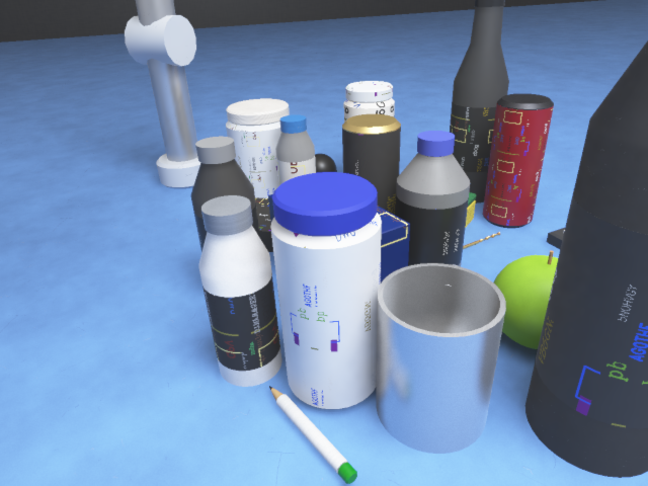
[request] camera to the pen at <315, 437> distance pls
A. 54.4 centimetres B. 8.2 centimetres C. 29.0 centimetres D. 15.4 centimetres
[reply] C
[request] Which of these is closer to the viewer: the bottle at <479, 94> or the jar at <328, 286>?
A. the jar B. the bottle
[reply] A
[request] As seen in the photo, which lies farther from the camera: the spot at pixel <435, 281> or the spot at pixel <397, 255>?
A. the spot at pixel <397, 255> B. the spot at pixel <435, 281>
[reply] A
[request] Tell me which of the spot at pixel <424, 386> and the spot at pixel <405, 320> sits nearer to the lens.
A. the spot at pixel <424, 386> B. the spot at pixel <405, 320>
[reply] A
